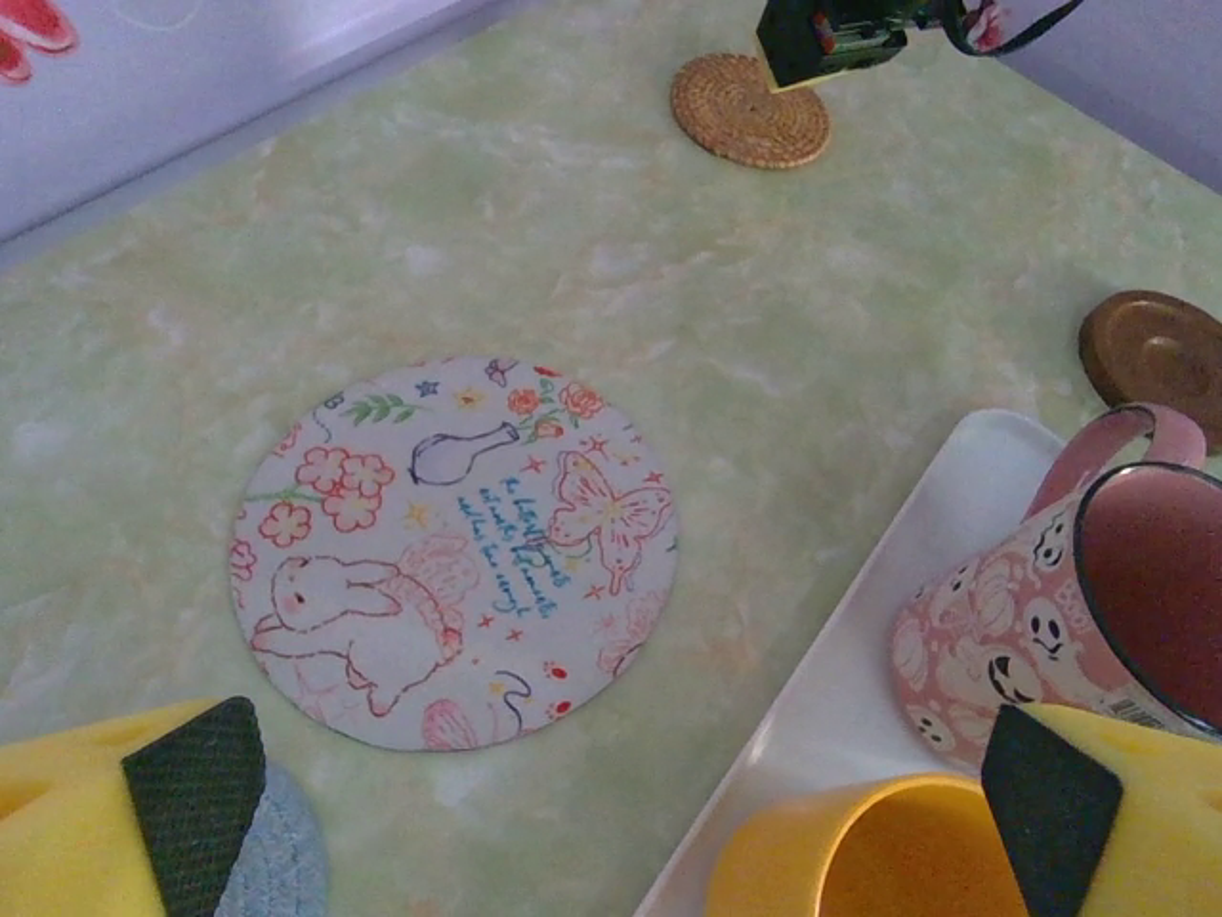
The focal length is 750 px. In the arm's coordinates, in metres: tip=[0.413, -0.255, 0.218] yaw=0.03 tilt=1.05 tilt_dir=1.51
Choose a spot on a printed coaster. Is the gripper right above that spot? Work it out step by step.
Printed coaster: at (455, 545)
Where the gripper would land: (533, 823)
Offset right in the image ≈ -0.040 m
Offset up in the image ≈ 0.103 m
Image right, in the arm's axes = (cos(yaw), sin(yaw)) = (cos(0.03), sin(0.03)) = (1.000, 0.030)
Image up, in the arm's axes = (-sin(yaw), cos(yaw)) = (-0.030, 1.000)
Move = offset right × image right + offset up × image up = -0.040 × (1.000, 0.030) + 0.103 × (-0.030, 1.000) = (-0.043, 0.102) m
New position = tip + move = (0.413, -0.255) + (-0.043, 0.102) = (0.370, -0.153) m
Length of the move = √((-0.043)² + 0.102²) = 0.111 m
Lined up (within 0.02 m)? 0.111 ≥ 0.02, so no
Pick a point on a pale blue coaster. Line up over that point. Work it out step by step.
Pale blue coaster: at (277, 860)
Where the gripper would land: (533, 823)
Offset right in the image ≈ -0.084 m
Offset up in the image ≈ -0.014 m
Image right, in the arm's axes = (cos(yaw), sin(yaw)) = (cos(0.03), sin(0.03)) = (1.000, 0.030)
Image up, in the arm's axes = (-sin(yaw), cos(yaw)) = (-0.030, 1.000)
Move = offset right × image right + offset up × image up = -0.084 × (1.000, 0.030) + (-0.014) × (-0.030, 1.000) = (-0.084, -0.017) m
New position = tip + move = (0.413, -0.255) + (-0.084, -0.017) = (0.329, -0.272) m
Length of the move = √((-0.084)² + (-0.017)²) = 0.086 m
Lined up before moving (within 0.02 m)? 0.086 ≥ 0.02, so no
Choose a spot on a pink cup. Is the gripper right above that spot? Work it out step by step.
Pink cup: at (1012, 640)
Where the gripper would land: (533, 823)
Offset right in the image ≈ 0.145 m
Offset up in the image ≈ 0.050 m
Image right, in the arm's axes = (cos(yaw), sin(yaw)) = (cos(0.03), sin(0.03)) = (1.000, 0.030)
Image up, in the arm's axes = (-sin(yaw), cos(yaw)) = (-0.030, 1.000)
Move = offset right × image right + offset up × image up = 0.145 × (1.000, 0.030) + 0.050 × (-0.030, 1.000) = (0.143, 0.054) m
New position = tip + move = (0.413, -0.255) + (0.143, 0.054) = (0.556, -0.201) m
Length of the move = √(0.143² + 0.054²) = 0.153 m
Lined up (within 0.02 m)? 0.153 ≥ 0.02, so no
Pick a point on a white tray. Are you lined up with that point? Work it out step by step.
White tray: at (841, 669)
Where the gripper would land: (533, 823)
Offset right in the image ≈ 0.123 m
Offset up in the image ≈ 0.061 m
Image right, in the arm's axes = (cos(yaw), sin(yaw)) = (cos(0.03), sin(0.03)) = (1.000, 0.030)
Image up, in the arm's axes = (-sin(yaw), cos(yaw)) = (-0.030, 1.000)
Move = offset right × image right + offset up × image up = 0.123 × (1.000, 0.030) + 0.061 × (-0.030, 1.000) = (0.121, 0.065) m
New position = tip + move = (0.413, -0.255) + (0.121, 0.065) = (0.534, -0.190) m
Length of the move = √(0.121² + 0.065²) = 0.137 m
Lined up (within 0.02 m)? 0.137 ≥ 0.02, so no
